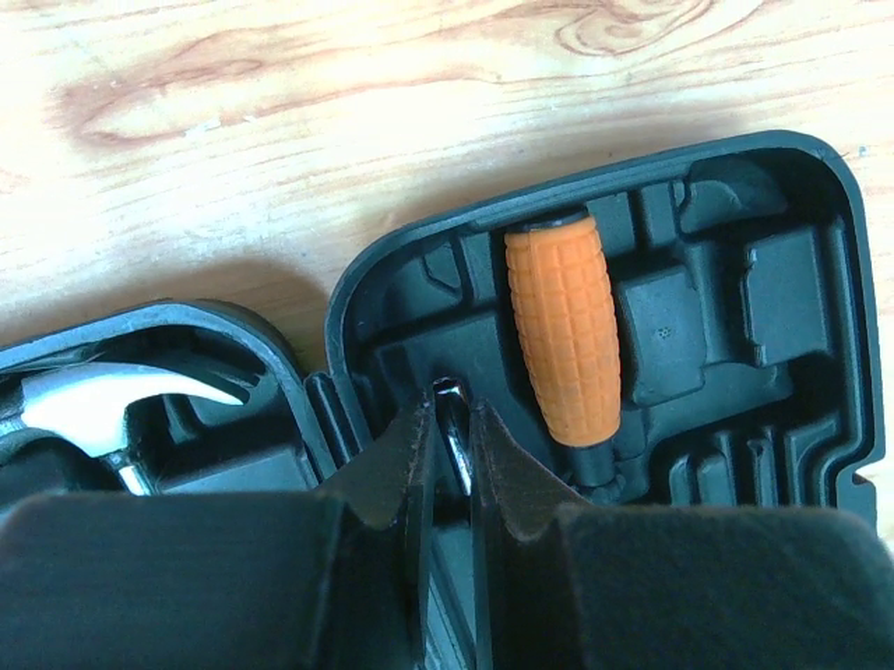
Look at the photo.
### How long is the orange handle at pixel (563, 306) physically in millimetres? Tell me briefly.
About 61mm.

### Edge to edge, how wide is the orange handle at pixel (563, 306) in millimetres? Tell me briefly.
25mm or so.

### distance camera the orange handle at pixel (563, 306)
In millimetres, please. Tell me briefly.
Depth: 138mm.

